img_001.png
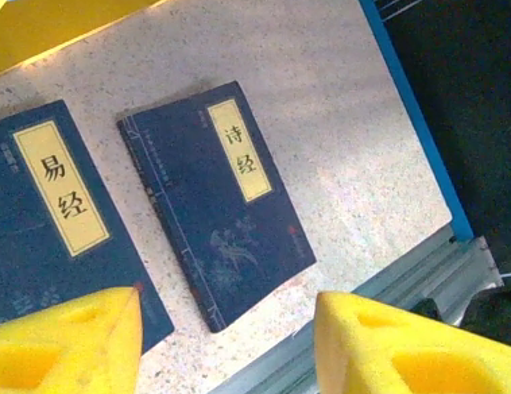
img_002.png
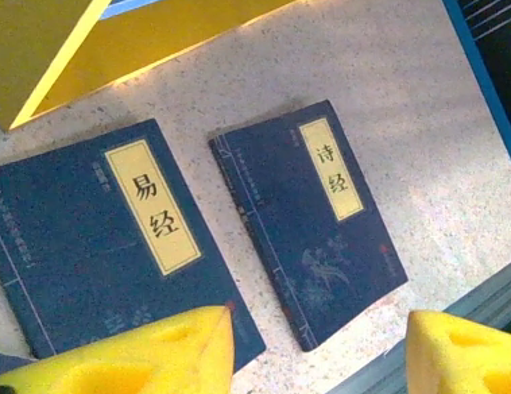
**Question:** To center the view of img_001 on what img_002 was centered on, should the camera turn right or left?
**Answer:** left

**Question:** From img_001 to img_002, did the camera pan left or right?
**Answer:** left

